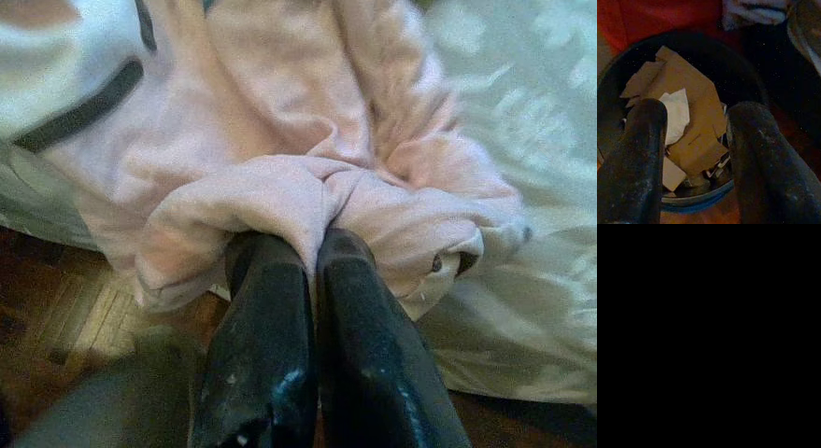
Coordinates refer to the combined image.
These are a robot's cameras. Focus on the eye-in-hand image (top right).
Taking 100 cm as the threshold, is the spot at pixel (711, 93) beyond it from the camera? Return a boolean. false
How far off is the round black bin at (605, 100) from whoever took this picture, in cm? 41.8 cm or so.
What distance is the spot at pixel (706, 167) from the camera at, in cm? It's about 46.0 cm away.
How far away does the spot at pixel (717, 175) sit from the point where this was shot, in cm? Approximately 45.5 cm.
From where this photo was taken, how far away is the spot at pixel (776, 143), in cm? The camera is 7.4 cm from the spot at pixel (776, 143).
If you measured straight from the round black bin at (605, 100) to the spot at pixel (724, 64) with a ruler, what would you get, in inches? It's about 9.2 in.
